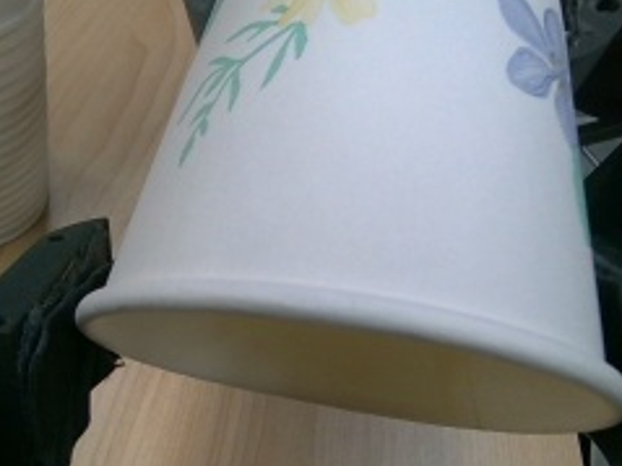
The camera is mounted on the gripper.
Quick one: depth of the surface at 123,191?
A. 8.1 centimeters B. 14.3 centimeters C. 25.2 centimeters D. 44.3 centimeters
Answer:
C. 25.2 centimeters
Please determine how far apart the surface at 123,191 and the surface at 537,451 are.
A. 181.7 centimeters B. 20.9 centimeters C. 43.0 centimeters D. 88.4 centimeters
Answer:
B. 20.9 centimeters
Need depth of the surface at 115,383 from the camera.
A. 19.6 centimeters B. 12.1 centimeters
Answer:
A. 19.6 centimeters
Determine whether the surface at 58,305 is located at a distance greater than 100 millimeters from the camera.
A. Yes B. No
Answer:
B. No
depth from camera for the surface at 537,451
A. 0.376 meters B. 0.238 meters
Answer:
B. 0.238 meters
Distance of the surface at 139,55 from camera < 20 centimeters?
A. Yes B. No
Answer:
B. No
